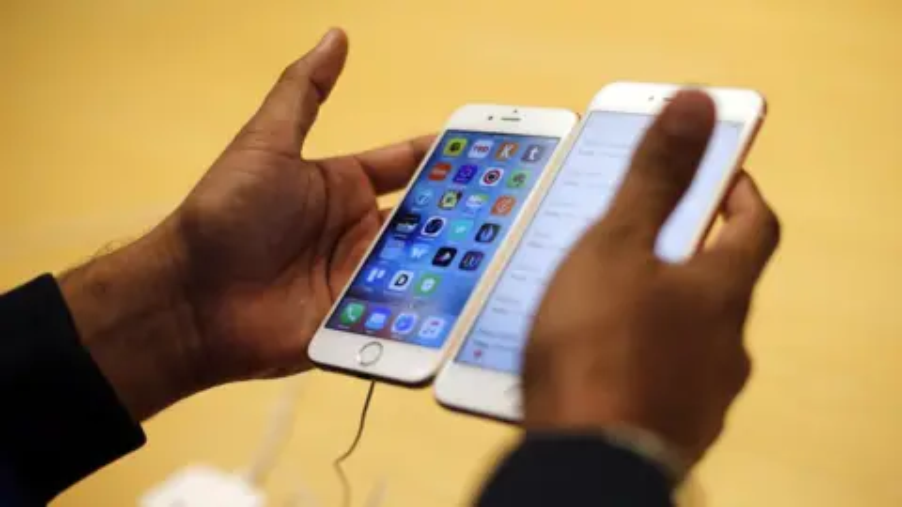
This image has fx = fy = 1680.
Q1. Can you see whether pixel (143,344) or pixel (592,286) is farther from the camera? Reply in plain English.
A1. The farther one is pixel (143,344).

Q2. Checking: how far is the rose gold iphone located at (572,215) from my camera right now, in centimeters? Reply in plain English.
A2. Estimated at 68.2 centimeters.

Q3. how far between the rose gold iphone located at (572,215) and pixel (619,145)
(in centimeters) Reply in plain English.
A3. Looks like 3.7 centimeters.

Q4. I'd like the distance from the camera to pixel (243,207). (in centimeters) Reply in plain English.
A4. I'd estimate 71.0 centimeters.

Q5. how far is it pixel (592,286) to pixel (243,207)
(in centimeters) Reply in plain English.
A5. It comes to 21.0 centimeters.

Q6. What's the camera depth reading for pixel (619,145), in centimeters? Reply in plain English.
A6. Around 69.3 centimeters.

